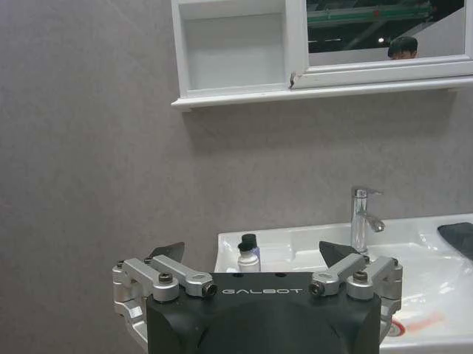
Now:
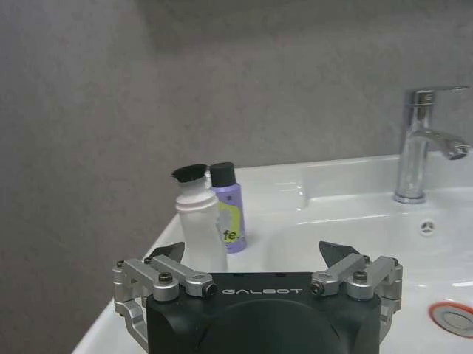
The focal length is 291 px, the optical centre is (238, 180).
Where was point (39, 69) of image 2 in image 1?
[112, 162]
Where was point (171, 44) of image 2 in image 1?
[206, 150]
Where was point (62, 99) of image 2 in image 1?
[125, 182]
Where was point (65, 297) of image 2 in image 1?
[106, 330]
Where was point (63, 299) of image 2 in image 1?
[104, 331]
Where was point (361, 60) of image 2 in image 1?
[326, 165]
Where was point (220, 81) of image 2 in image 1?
[237, 174]
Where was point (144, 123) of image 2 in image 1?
[183, 200]
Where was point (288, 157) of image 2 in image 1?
[281, 223]
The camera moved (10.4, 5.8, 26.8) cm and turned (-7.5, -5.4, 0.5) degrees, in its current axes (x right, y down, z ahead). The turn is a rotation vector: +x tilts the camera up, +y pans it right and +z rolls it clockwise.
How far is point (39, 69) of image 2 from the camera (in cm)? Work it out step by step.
In image 1: (112, 162)
Lens distortion: small
Corrected for the turn = (112, 162) rotated by (7.5, 5.4, -0.5) degrees = (141, 126)
Shift in x = 141 − 39 = 102 px
Pixels from centre = 141 − 238 = -97 px
Depth = (focal length × move right − pixels from centre × move ahead) / shift = (291 × 10.4 − (-97) × 26.8) / 102 = (3026.4 − (-2599.6)) / 102 = 5626 / 102 = 55.2 cm
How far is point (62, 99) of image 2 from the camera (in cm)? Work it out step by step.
In image 1: (125, 182)
Lens distortion: small
Corrected for the turn = (125, 182) rotated by (7.5, 5.4, -0.5) degrees = (155, 145)
Shift in x = 155 − 62 = 93 px
Pixels from centre = 155 − 238 = -83 px
Depth = (focal length × move right − pixels from centre × move ahead) / shift = (291 × 10.4 − (-83) × 26.8) / 93 = (3026.4 − (-2224.4)) / 93 = 5250.8 / 93 = 56.5 cm
